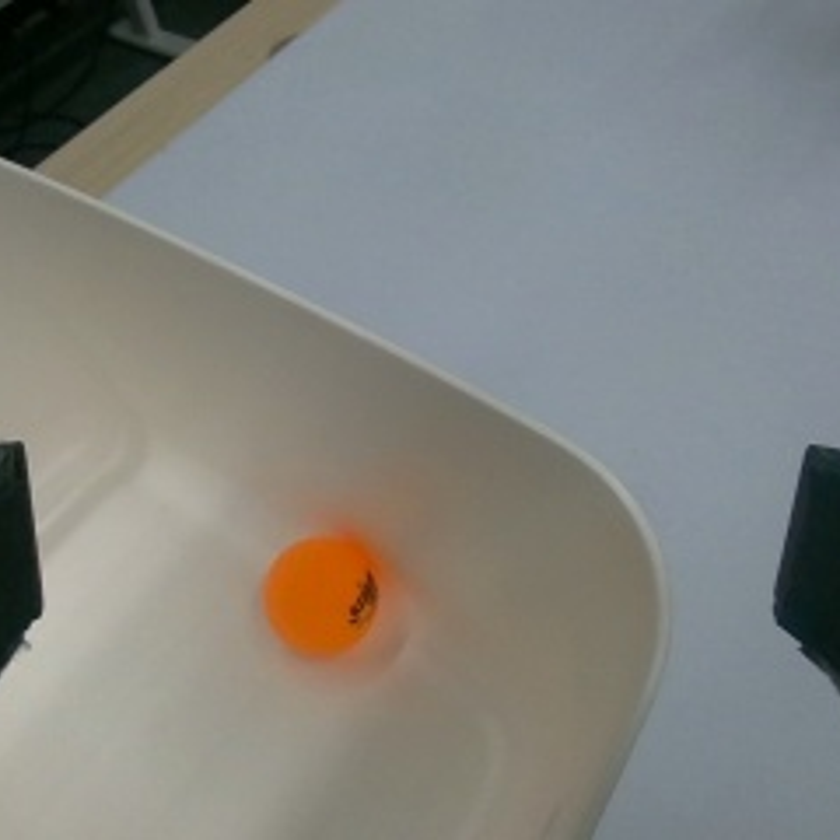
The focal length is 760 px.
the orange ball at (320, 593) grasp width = 4 cm
